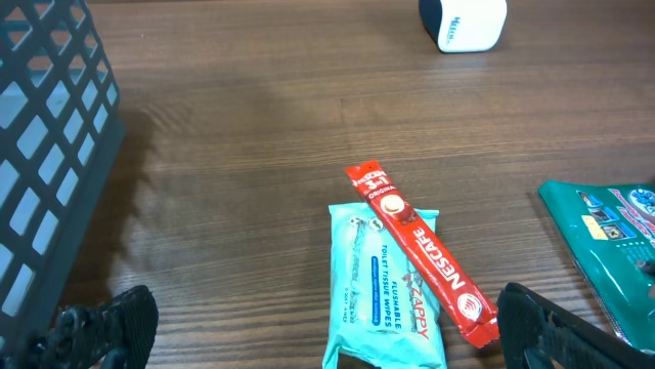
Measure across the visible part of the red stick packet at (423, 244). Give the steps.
True size ≈ 15.2 cm
Opposite edges: (364, 163), (493, 340)
Size in pixels = sqrt((493 - 364)^2 + (340 - 163)^2) = 219 px
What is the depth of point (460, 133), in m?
0.350
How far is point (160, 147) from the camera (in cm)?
32.2
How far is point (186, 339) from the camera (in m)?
0.214
